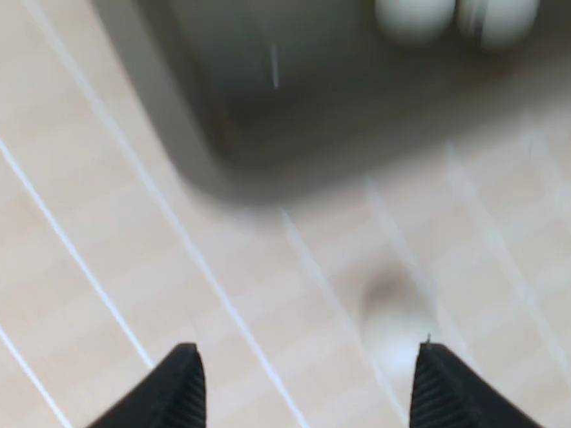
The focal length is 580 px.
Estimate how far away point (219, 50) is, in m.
0.287
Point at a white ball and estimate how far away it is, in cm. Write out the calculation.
Position in the image: (495, 21)
Endpoints: (458, 24), (533, 24)
Apparent size = 533 - 458 = 75 px
True size ≈ 3.8 cm
Depth = focal length × true size / apparent size = 580 × 3.8 / 75 = 29.4 cm
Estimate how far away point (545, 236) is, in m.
0.325
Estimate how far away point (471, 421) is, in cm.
8.5
